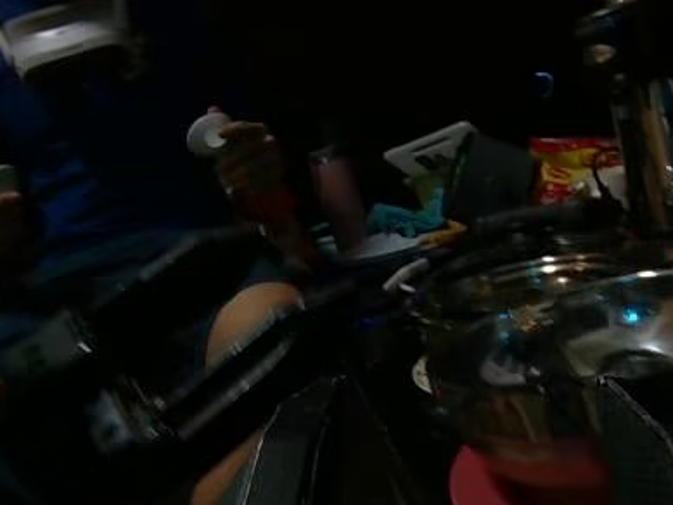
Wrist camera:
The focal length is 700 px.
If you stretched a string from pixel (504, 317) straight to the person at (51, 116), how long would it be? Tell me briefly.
Somewhere around 89 centimeters.

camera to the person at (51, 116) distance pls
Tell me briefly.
Close to 107 centimeters.

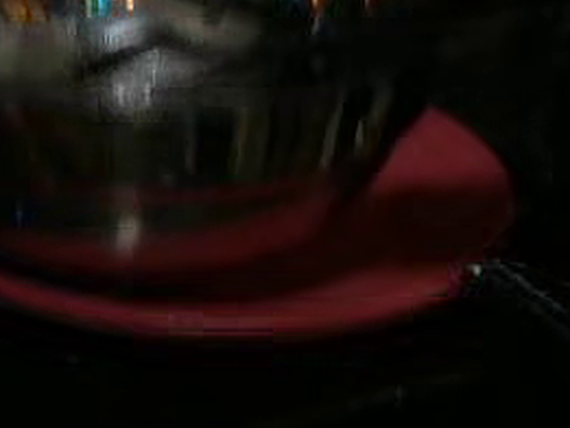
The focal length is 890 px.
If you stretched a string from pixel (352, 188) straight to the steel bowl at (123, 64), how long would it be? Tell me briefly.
Somewhere around 9 centimeters.

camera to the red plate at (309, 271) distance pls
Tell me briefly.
Close to 26 centimeters.

